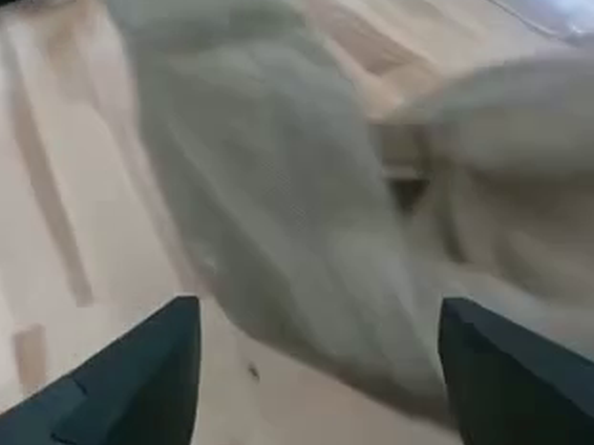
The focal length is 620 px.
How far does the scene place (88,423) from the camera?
0.062 m

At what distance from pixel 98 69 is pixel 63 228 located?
165mm

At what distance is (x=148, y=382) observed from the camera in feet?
0.238

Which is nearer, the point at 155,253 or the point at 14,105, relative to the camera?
the point at 155,253

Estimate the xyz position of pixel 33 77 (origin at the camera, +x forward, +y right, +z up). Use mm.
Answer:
(465, -204, 112)

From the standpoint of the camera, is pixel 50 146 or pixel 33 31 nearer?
pixel 50 146

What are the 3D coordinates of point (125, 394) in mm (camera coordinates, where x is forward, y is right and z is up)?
(68, -19, -19)

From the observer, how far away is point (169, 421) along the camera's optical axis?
82 millimetres

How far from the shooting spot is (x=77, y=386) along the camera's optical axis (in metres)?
0.070

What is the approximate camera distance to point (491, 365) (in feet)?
0.288

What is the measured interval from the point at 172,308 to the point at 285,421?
18.3 cm

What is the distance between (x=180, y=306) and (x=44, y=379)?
0.223 metres

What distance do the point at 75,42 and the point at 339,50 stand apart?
0.713 feet

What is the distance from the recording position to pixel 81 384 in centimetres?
7.1

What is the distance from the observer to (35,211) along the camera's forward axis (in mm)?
366

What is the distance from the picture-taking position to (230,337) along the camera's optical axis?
297mm

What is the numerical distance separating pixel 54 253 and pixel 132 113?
126mm

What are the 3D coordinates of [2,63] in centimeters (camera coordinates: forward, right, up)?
(48.4, -23.8, 12.8)

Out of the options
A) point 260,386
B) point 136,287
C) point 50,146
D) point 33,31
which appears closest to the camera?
point 260,386

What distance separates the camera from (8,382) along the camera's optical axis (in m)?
0.288

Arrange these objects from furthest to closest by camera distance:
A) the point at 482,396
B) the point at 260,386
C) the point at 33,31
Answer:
the point at 33,31, the point at 260,386, the point at 482,396

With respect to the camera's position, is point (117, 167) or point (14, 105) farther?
point (14, 105)

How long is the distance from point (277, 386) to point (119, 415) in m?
0.221
